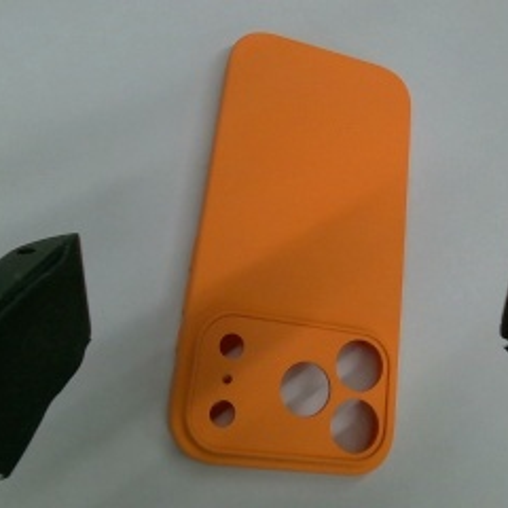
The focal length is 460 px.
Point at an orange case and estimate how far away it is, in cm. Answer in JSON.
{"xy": [293, 291], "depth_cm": 15.7}
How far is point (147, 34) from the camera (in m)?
0.17
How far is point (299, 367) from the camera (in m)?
0.16
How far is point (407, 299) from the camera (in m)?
0.18
